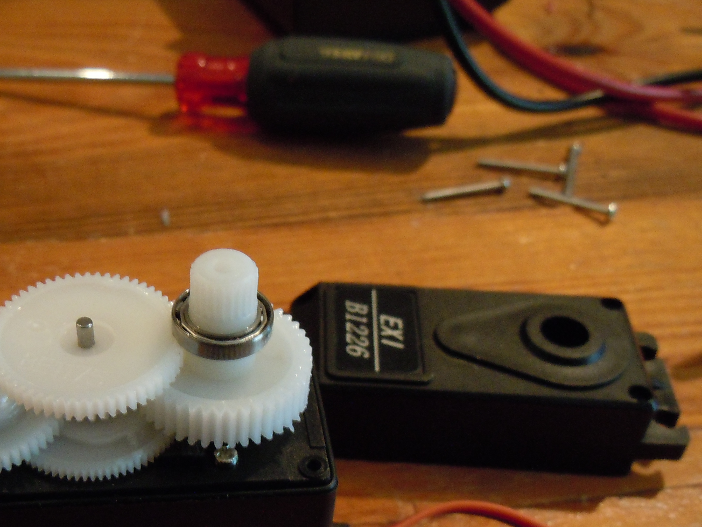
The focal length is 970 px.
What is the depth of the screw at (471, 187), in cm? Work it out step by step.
Edges: (421, 199), (511, 182)
Real span ≈ 2.1 cm
Span in the image = √((511 − 421)² + (199 − 182)²) = 92 px
Distance = focal length × real span ÷ span in the image = 970 × 2.1 ÷ 92 = 22.1 cm
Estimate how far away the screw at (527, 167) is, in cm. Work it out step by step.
Edges: (477, 164), (567, 170)
Real span ≈ 2.2 cm
Span in the image = √((567 − 477)² + (170 − 164)²) = 90 px
Distance = focal length × real span ÷ span in the image = 970 × 2.2 ÷ 90 = 23.7 cm
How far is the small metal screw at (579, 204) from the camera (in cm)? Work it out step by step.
Edges: (531, 187), (616, 212)
Real span ≈ 2.0 cm
Span in the image = √((616 − 531)² + (212 − 187)²) = 89 px
Distance = focal length × real span ÷ span in the image = 970 × 2.0 ÷ 89 = 21.8 cm
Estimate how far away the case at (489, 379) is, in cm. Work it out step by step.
Edges: (318, 369), (672, 389)
Real span ≈ 6.2 cm
Span in the image = √((672 − 318)² + (389 − 369)²) = 355 px
Distance = focal length × real span ÷ span in the image = 970 × 6.2 ÷ 355 = 16.9 cm
